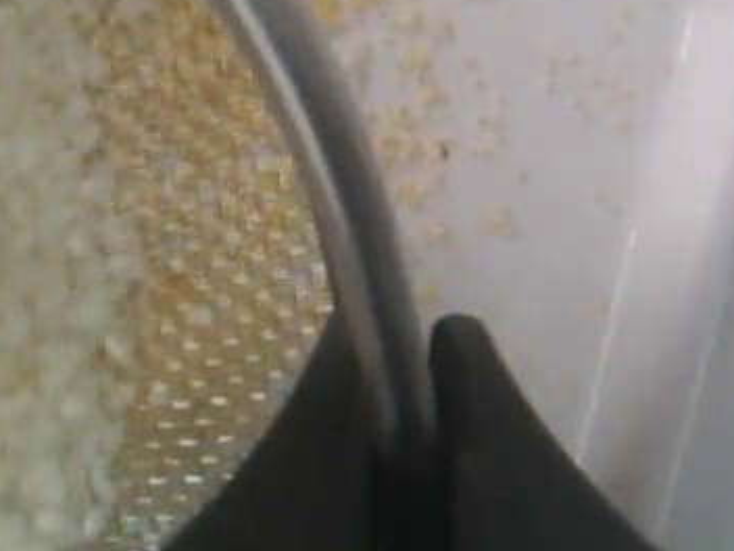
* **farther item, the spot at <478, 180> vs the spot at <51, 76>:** The spot at <478, 180>
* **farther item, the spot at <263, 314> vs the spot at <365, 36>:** The spot at <365, 36>
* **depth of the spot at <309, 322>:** 0.13 m
